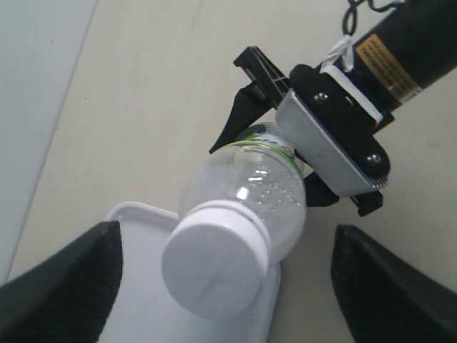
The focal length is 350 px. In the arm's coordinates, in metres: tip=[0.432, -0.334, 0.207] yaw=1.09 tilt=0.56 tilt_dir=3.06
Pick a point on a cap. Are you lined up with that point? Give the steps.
Cap: at (215, 268)
Going straight down, the gripper lands at: (235, 247)
Gap right in the picture ≈ -0.007 m
Gap up in the picture ≈ -0.007 m
Picture right, in the arm's axes = (cos(yaw), sin(yaw)) = (cos(1.09), sin(1.09)) = (0.462, 0.887)
Picture up, in the arm's axes = (-sin(yaw), cos(yaw)) = (-0.887, 0.462)
Move = gap right × picture right + gap up × picture up = -0.007 × (0.462, 0.887) + (-0.007) × (-0.887, 0.462) = (0.003, -0.009) m
New position = tip + move = (0.432, -0.334) + (0.003, -0.009) = (0.435, -0.343) m
Distance to move = √(0.003² + (-0.009)²) = 0.009 m
Lined up (within 0.02 m)? 0.009 < 0.02, so yes
